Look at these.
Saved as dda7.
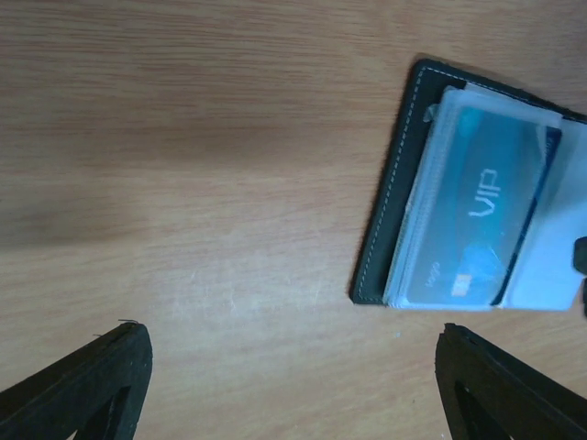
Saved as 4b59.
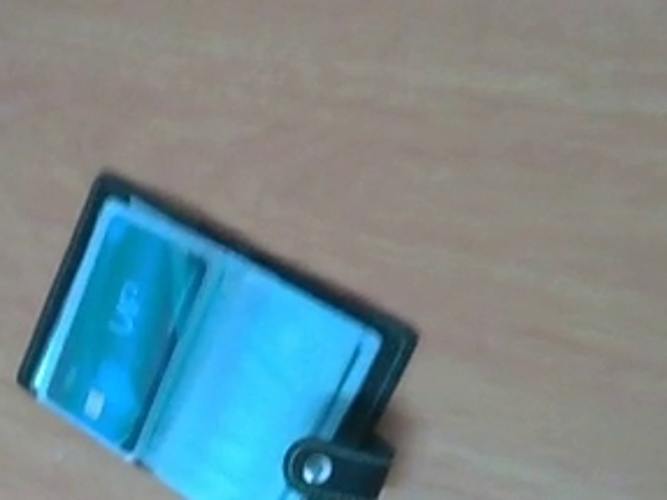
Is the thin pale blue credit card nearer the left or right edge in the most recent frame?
left
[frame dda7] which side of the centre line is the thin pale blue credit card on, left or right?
right
